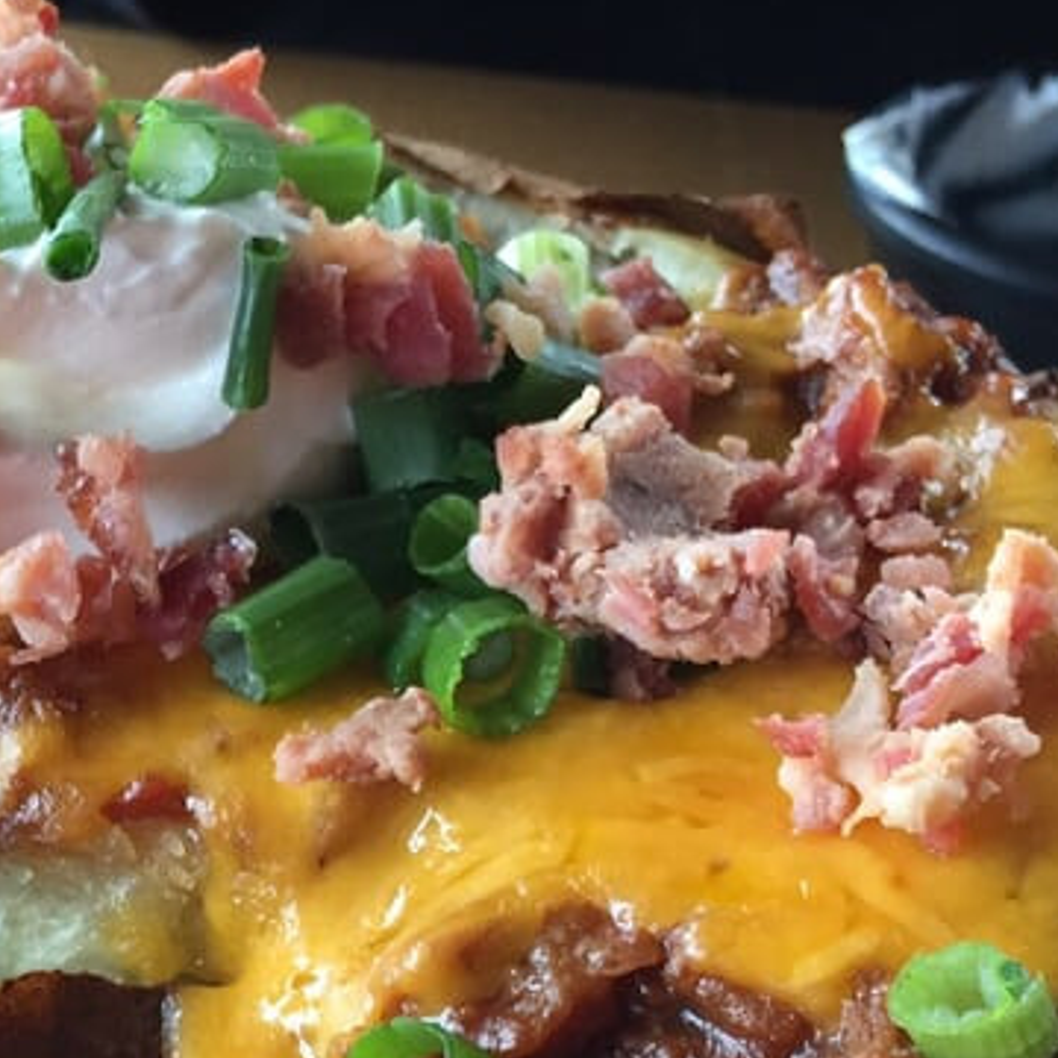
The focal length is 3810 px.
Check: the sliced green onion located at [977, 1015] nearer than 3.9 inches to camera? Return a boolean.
False
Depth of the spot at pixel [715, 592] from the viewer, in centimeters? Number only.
25
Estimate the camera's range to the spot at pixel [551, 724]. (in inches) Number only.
10
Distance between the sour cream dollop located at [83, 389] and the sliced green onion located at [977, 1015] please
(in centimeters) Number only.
8
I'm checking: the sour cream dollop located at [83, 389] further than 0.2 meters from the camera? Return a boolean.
True
